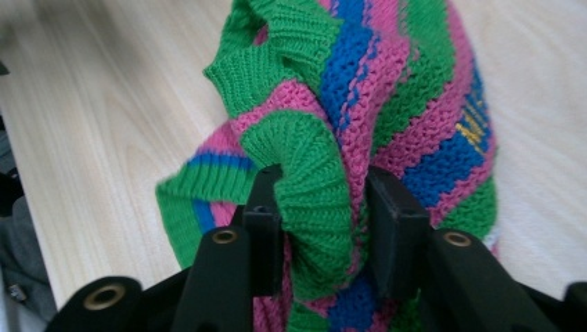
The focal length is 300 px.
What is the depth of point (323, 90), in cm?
9.1
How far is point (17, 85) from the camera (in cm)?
21.1
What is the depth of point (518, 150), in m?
0.120
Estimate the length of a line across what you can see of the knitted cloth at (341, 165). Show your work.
Real span ≈ 12.1 cm
Endpoints: (184, 165), (490, 165)
Span in the image = 490 − 184 = 306 px
